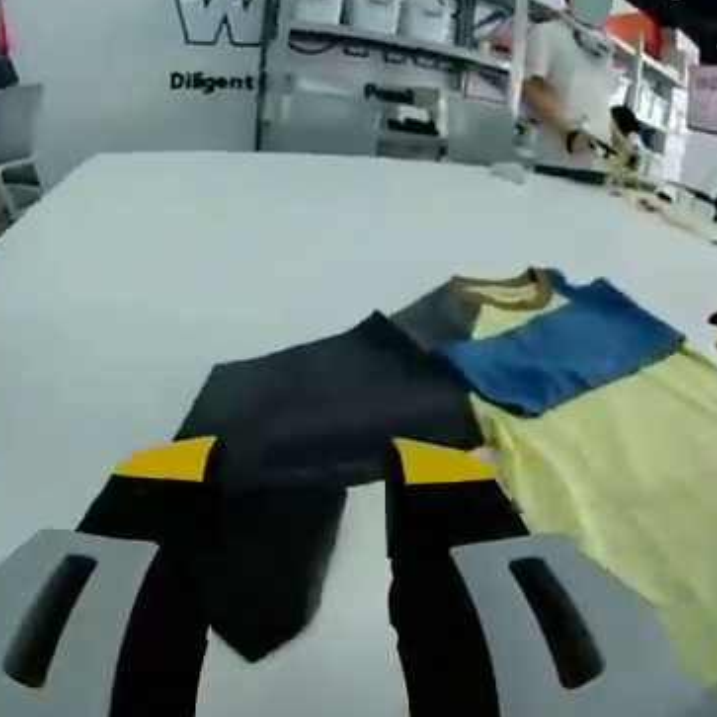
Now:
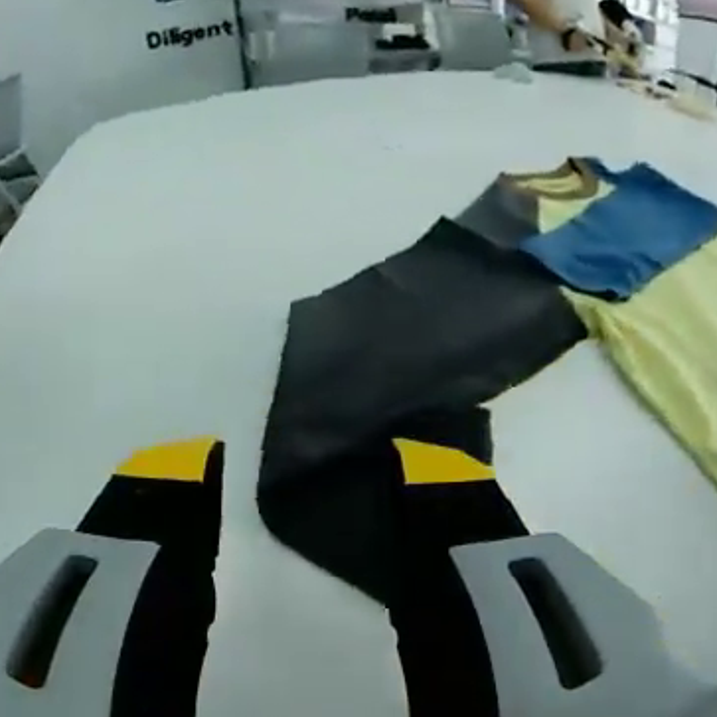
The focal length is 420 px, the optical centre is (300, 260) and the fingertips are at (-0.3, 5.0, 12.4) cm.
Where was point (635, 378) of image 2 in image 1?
[517, 491]
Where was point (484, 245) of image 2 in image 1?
[409, 345]
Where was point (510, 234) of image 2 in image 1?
[439, 337]
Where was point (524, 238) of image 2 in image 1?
[452, 342]
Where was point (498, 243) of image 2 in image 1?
[423, 345]
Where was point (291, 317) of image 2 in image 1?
[211, 376]
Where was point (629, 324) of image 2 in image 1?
[526, 440]
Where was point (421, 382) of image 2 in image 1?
[313, 456]
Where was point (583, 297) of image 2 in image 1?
[490, 407]
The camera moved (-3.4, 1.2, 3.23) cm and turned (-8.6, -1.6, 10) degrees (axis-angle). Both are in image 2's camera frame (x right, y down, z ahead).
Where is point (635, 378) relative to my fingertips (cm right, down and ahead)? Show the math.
Same point in image 1: (517, 491)
Lens distortion: too large to triangulate
Estimated depth ≈ 16.6 cm
Right of the camera ≈ 18.1 cm
Down from the camera ≈ 6.4 cm
Offset = (right, down, depth) - fingertips = (18.1, 6.4, 16.6) - (-0.3, 5.0, 12.4) = (18.4, 1.4, 4.2) cm
Between the fingers? no
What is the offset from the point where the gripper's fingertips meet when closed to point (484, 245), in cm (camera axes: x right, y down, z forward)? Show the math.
Same point in image 1: (409, 345)
Lens distortion: too large to triangulate
Estimated depth ≈ 28.2 cm
Right of the camera ≈ 13.3 cm
Down from the camera ≈ -1.0 cm
Offset = (right, down, depth) - fingertips = (13.3, -1.0, 28.2) - (-0.3, 5.0, 12.4) = (13.6, -6.0, 15.8) cm
Between the fingers? no
